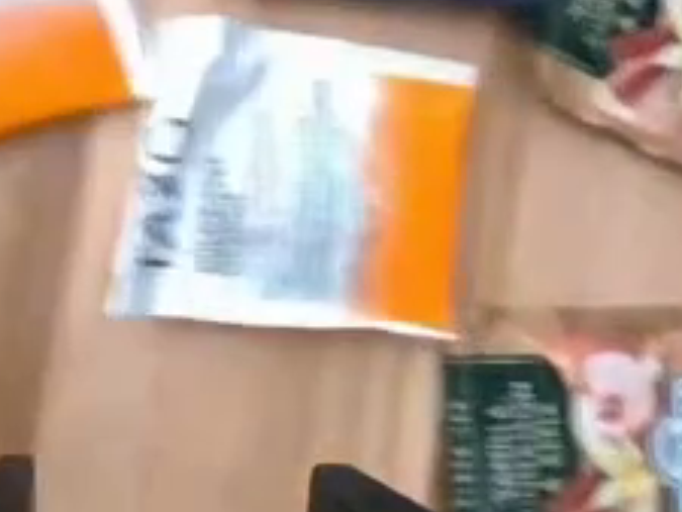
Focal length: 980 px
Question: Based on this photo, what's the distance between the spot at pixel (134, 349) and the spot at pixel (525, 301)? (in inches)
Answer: around 4 in

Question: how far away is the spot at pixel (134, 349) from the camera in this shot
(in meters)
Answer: around 0.20 m

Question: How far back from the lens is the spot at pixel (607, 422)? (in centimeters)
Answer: around 24 cm

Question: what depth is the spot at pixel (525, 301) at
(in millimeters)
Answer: around 239 mm

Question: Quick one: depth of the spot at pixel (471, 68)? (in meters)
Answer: around 0.24 m

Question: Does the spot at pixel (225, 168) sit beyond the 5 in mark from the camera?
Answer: yes

